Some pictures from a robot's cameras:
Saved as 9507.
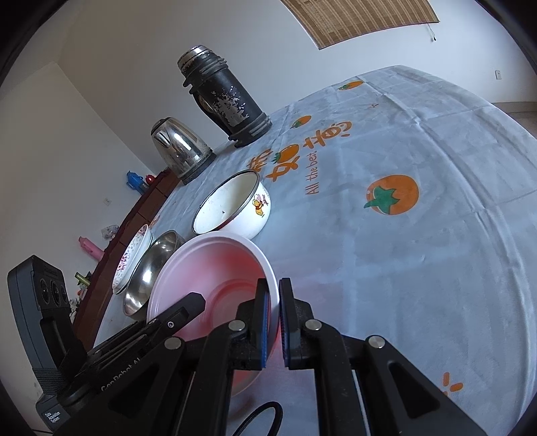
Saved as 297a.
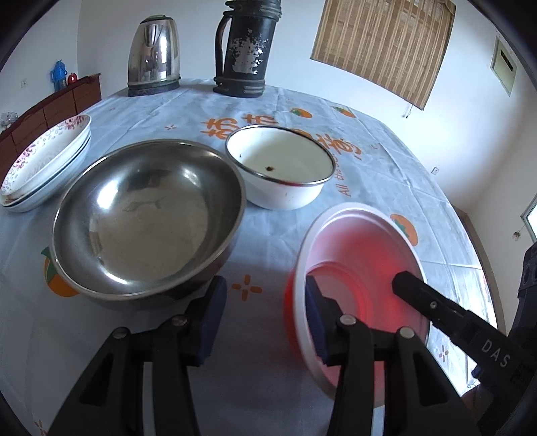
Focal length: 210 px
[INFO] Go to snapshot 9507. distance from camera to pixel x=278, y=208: 25.2 cm.
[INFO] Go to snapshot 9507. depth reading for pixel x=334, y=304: 13.6 cm.
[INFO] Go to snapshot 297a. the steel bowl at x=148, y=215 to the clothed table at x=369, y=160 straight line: 35.0 cm.
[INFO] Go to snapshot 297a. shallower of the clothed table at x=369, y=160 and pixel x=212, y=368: Pixel x=212, y=368.
